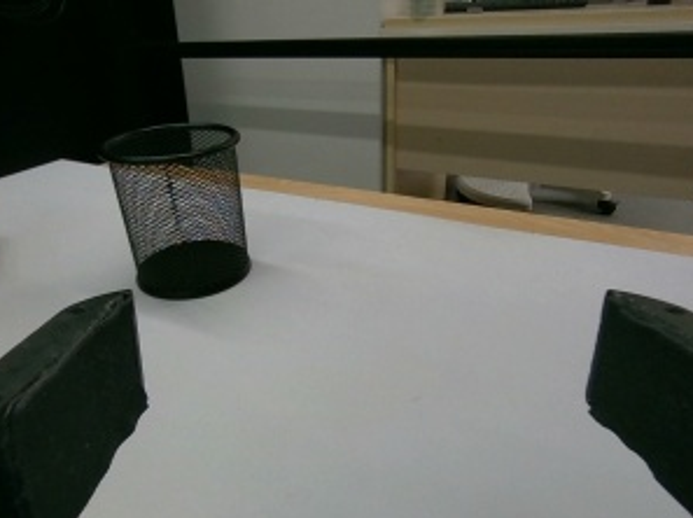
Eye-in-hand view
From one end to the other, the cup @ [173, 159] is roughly 12.5 cm.
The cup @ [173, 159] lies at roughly 29.5 cm from the camera.
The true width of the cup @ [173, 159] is 7.5 cm.
